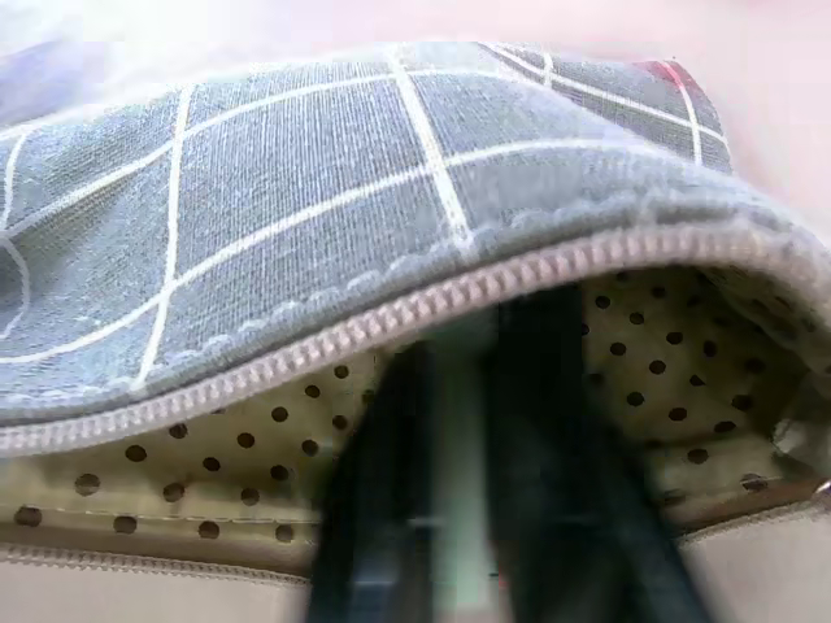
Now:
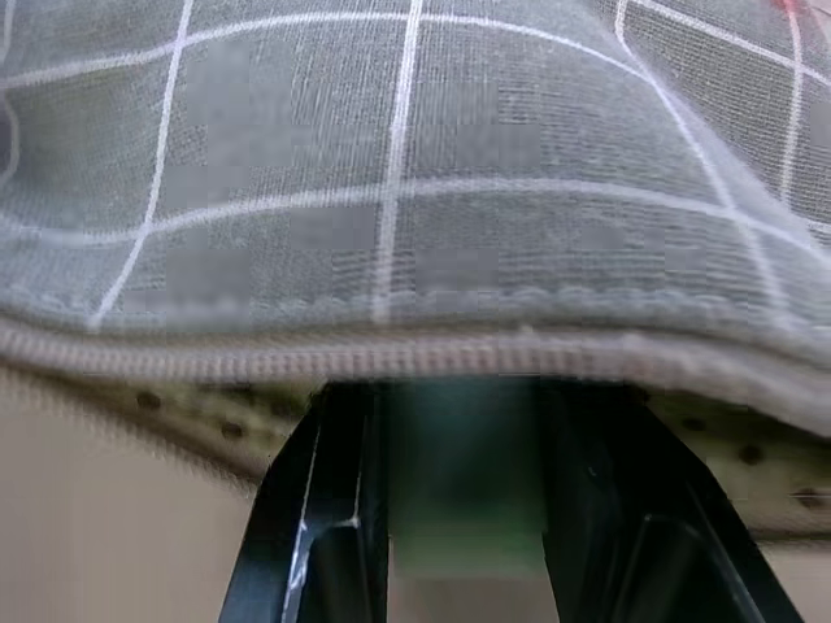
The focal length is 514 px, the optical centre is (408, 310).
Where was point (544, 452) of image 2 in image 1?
on the gripper
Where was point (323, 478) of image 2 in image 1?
on the gripper
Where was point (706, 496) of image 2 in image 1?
on the gripper
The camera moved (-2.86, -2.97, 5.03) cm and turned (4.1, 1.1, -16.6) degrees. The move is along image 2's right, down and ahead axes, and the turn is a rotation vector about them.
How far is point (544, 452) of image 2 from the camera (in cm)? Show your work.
Match in image 1: it moves with the camera, so can't triangulate
Depth ≈ 7.7 cm
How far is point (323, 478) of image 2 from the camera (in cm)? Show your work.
Match in image 1: it moves with the camera, so can't triangulate
Depth ≈ 6.2 cm
